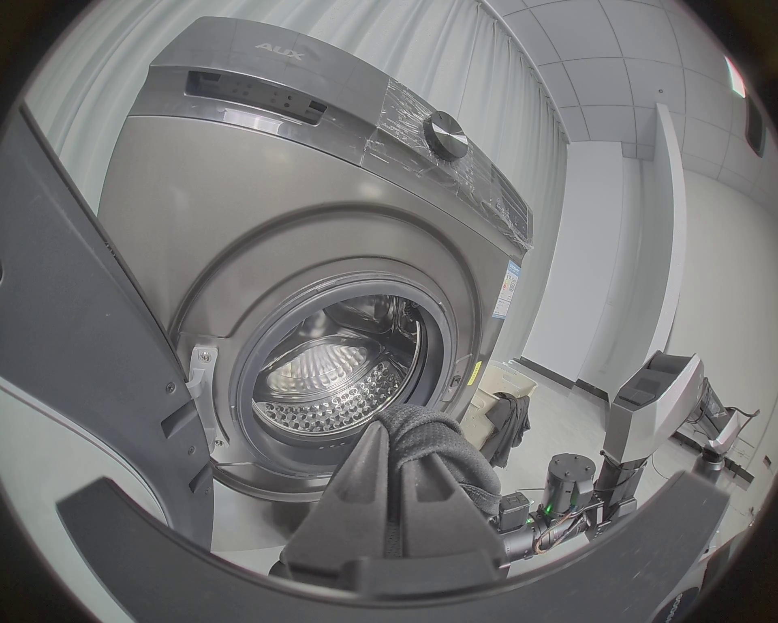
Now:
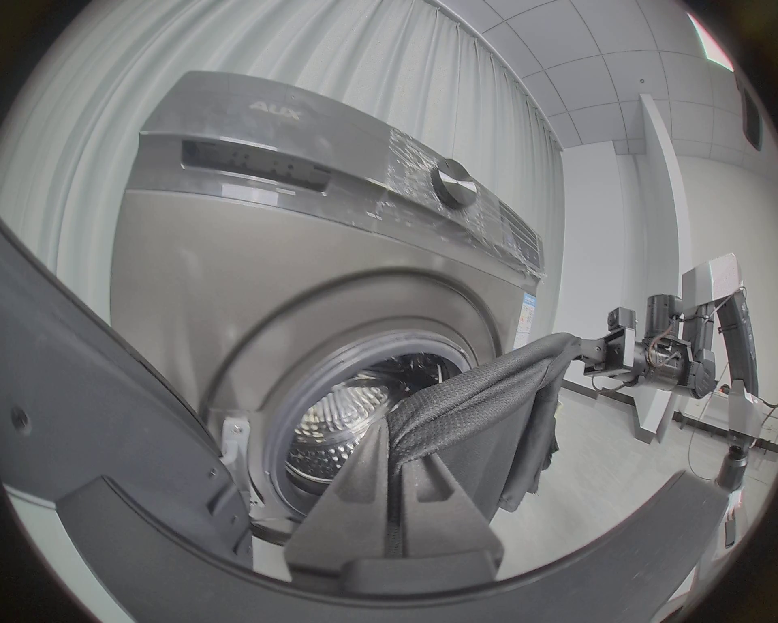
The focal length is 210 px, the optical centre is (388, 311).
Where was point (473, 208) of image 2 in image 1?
[464, 163]
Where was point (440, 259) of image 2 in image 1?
[424, 205]
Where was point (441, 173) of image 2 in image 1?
[434, 124]
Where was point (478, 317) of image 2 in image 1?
[459, 273]
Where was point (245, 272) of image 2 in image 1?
[230, 190]
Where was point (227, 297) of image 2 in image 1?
[210, 213]
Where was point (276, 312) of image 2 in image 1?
[256, 233]
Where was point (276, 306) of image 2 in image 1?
[256, 226]
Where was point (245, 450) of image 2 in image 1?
[212, 380]
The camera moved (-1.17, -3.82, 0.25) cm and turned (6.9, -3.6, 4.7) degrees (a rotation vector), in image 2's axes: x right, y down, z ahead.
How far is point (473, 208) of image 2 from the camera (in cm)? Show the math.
Same point in image 1: (464, 163)
Lens distortion: too large to triangulate
Depth ~ 24.3 cm
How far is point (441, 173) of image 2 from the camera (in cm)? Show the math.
Same point in image 1: (434, 124)
Lens distortion: too large to triangulate
Depth ~ 19.6 cm
